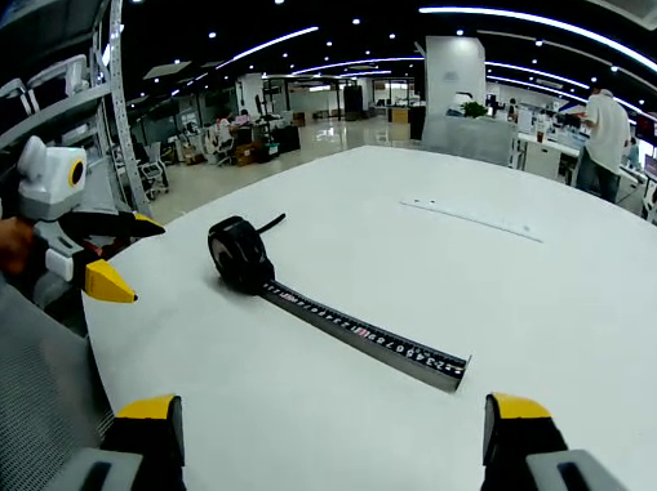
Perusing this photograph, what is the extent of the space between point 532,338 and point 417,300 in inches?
5.63

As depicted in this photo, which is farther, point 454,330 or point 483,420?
point 454,330

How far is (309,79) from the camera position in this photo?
5771 mm

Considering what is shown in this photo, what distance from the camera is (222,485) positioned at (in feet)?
0.43

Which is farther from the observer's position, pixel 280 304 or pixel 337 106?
pixel 337 106

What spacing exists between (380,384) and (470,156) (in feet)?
4.01

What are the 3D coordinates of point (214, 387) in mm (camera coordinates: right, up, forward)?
(-107, -129, 212)

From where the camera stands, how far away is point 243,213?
0.57 metres

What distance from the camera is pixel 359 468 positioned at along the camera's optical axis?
14.4 centimetres

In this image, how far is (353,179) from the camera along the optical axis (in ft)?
2.33

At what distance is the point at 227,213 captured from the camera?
58.6 cm

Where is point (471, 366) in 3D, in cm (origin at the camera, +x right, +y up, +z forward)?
(13.2, -10.9, 20.8)

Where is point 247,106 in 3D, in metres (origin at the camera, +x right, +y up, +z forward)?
(-1.973, 3.423, 5.824)

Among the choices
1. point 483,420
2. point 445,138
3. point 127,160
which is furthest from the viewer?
point 445,138

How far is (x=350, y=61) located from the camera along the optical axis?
18.225 feet

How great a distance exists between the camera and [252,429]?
0.576 ft

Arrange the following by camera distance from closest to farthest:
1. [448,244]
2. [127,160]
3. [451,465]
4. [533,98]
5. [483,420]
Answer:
[451,465]
[483,420]
[448,244]
[127,160]
[533,98]

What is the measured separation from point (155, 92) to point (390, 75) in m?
5.70

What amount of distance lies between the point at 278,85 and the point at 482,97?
15.201 ft

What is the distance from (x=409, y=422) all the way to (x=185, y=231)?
0.54 metres

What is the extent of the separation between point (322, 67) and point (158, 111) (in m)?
4.12

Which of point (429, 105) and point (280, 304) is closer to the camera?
point (280, 304)

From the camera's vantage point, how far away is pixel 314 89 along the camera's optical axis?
5.86m
